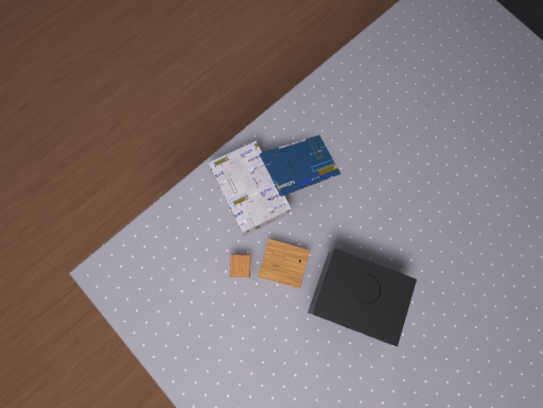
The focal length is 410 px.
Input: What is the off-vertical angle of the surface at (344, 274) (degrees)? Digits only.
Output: 90
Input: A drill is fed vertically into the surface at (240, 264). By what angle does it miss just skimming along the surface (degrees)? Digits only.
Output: 90
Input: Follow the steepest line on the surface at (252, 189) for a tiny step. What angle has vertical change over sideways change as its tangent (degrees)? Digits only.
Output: 0
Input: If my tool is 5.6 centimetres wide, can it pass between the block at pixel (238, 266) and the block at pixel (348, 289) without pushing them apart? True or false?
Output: true
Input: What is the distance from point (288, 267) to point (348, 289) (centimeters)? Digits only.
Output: 10.0
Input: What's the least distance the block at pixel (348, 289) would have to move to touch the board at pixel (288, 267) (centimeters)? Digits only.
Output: 2.5
